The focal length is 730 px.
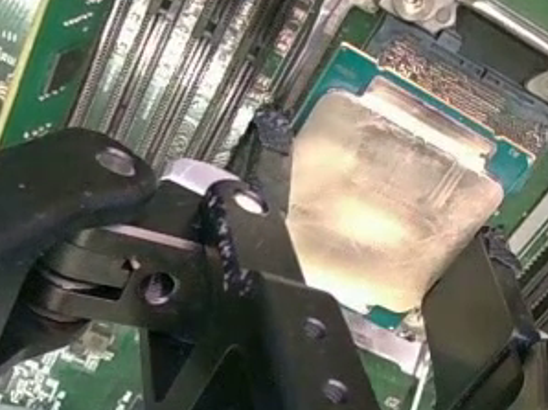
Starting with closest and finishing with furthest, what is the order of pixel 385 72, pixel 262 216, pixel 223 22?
1. pixel 262 216
2. pixel 385 72
3. pixel 223 22

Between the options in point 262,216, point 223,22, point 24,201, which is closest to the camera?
point 24,201

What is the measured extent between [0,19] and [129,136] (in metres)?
0.036

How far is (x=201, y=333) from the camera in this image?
10.3cm

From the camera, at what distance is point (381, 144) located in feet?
0.452

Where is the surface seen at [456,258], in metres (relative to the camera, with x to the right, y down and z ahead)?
(0.038, 0.011, 0.150)

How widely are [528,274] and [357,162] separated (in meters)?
0.076

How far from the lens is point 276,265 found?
3.98 inches

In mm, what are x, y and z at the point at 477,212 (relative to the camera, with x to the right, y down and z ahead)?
(41, 1, 144)

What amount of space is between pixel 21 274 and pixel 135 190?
0.022 metres

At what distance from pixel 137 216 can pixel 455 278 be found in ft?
0.235

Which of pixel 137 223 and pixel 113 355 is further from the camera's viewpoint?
pixel 113 355

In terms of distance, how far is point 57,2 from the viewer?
0.134 meters

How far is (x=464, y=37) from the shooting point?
159 mm

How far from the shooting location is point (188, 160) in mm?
131

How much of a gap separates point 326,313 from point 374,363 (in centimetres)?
12.4

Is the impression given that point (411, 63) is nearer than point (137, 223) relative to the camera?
No

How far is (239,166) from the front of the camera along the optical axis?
141mm

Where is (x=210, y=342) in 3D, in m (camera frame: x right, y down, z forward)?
(-0.008, 0.019, 0.098)

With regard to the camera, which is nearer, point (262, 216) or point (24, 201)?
point (24, 201)

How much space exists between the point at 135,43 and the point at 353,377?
0.351ft

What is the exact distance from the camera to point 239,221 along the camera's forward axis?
0.359 ft

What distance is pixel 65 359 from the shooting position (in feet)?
0.714
